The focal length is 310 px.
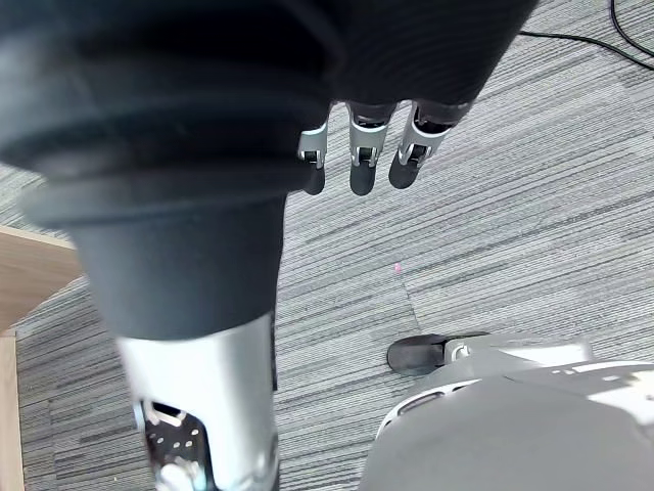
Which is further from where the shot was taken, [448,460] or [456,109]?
[448,460]

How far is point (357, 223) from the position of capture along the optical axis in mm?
633

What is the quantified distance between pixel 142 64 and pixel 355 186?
0.178 m

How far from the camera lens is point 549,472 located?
0.126 metres

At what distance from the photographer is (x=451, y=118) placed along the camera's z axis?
0.385 feet

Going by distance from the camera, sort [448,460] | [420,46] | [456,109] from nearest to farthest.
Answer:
[420,46] → [456,109] → [448,460]

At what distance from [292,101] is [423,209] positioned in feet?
1.950

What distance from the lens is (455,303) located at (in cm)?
55.9

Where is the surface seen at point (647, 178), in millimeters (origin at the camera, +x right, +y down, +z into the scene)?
(561, -136, 507)

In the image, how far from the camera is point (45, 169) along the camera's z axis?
0.045 metres

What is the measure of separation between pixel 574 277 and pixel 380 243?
331 mm

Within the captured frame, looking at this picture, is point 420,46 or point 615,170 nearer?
point 420,46

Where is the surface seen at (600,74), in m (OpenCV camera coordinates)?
(0.523, -0.341, 0.552)

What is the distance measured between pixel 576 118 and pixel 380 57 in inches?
27.78

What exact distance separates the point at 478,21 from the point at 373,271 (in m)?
0.564

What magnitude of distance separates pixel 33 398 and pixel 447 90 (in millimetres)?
1196

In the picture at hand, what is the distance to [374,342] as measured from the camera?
1.932 ft

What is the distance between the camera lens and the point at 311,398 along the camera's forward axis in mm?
608

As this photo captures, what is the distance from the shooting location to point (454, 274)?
56.7cm

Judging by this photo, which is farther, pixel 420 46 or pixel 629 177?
pixel 629 177

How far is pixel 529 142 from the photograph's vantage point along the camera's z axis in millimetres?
566

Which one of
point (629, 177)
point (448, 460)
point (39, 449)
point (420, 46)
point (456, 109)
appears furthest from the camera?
point (39, 449)

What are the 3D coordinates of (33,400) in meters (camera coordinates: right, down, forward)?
(-0.787, 0.392, 0.833)
